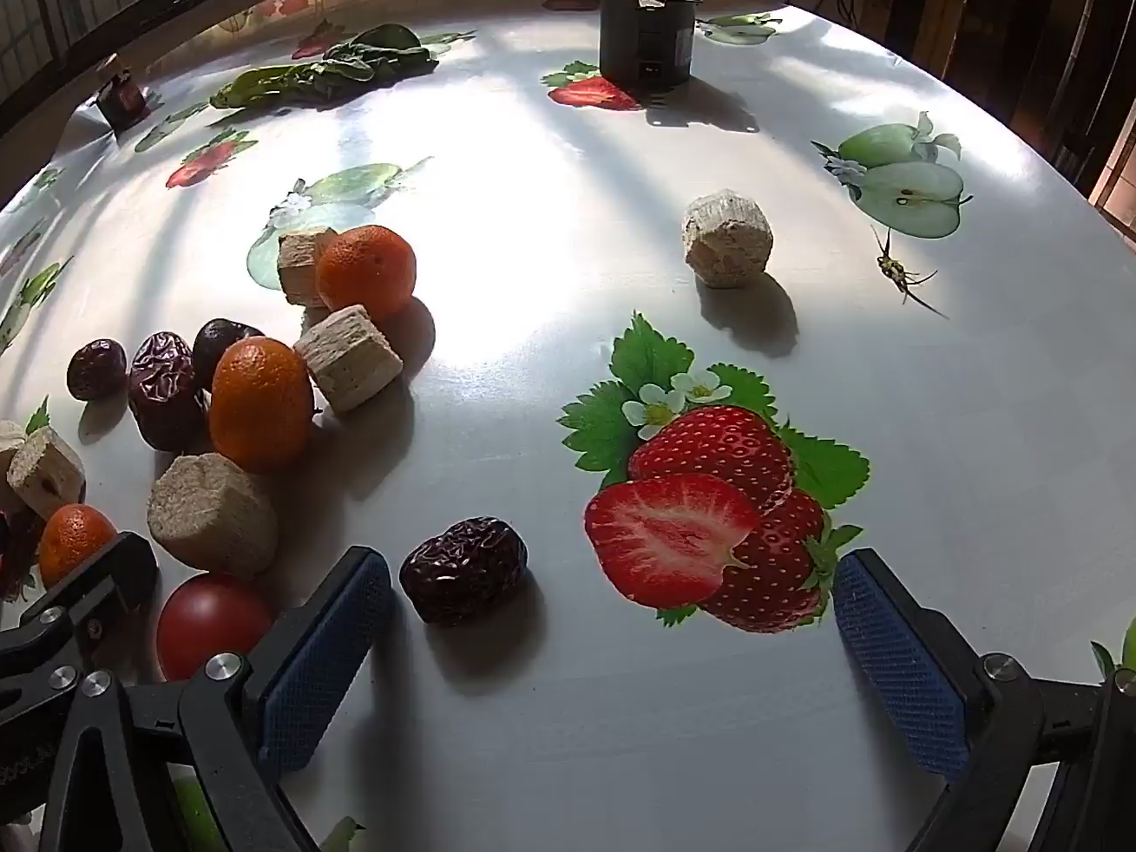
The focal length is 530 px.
Query: Which way should a wrist camera swing, left or right, to re-center its view from the red fruit located at <665, 536> to the dark date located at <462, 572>?
Result: Left
Query: Which way in the image would the red fruit located at <665, 536> need to slide to cover the dark date, left or right?
Result: Left
